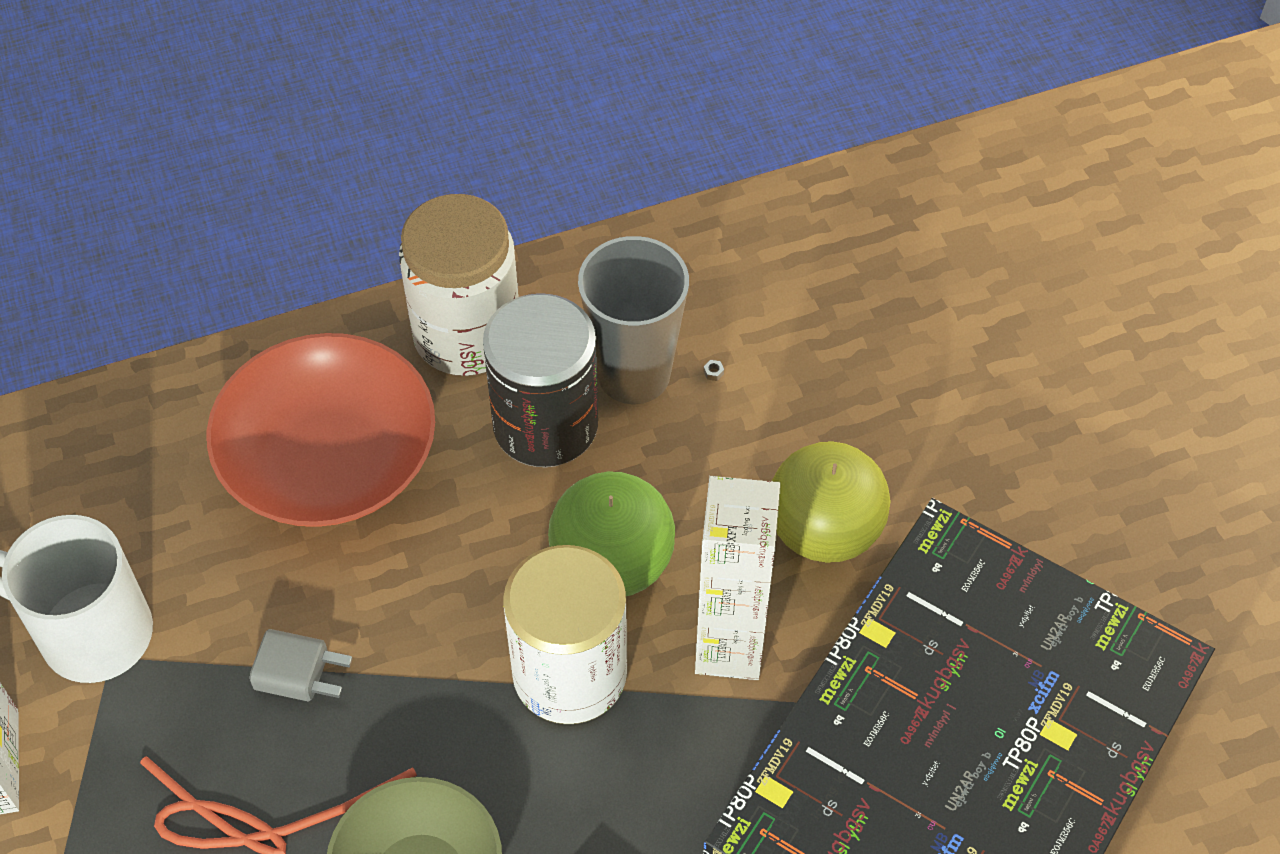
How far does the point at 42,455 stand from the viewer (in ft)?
4.451

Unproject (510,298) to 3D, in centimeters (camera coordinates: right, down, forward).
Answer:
(-9.0, -8.9, 134.6)

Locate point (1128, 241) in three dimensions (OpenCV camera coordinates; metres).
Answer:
(0.366, -0.139, 1.458)

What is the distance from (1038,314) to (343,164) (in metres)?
1.173

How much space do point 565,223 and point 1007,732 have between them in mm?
1248

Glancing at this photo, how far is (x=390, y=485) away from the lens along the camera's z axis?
132.7cm

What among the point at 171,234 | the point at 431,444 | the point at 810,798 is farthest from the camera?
the point at 171,234

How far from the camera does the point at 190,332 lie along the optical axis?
223.4 cm

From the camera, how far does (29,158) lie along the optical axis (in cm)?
237.3

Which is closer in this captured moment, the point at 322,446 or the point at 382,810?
the point at 382,810

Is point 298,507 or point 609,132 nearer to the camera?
point 298,507

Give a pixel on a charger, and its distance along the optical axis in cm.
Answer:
[294,666], 124.3 cm

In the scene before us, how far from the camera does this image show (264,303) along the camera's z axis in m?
2.256

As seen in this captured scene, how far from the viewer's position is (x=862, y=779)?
1.174 metres

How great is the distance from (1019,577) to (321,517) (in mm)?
464

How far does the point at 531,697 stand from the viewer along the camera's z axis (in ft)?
4.028

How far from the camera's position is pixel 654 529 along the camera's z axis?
1249 mm

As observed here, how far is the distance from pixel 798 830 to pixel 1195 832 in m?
0.257
